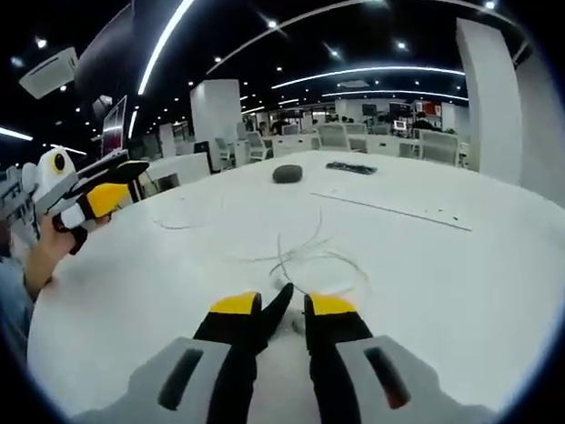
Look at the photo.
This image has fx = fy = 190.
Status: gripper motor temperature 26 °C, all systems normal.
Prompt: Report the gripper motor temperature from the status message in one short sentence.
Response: The gripper motor temperature is 26 °C.

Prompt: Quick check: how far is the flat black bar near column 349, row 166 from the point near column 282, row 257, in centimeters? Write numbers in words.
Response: forty-two centimetres

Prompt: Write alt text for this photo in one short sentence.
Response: A yellow-tipped gripper reaches over a white table with a thin cord on it in an open-plan office.

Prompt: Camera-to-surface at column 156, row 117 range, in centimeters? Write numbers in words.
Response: four hundred forty-four centimetres

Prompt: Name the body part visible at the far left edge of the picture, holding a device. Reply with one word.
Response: Hand

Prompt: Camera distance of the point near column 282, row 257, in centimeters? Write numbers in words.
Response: twenty centimetres

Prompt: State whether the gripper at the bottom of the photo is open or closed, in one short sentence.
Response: The gripper is nearly closed, with only a narrow gap between its fingers.

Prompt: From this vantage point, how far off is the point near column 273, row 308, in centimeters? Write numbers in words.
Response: thirteen centimetres

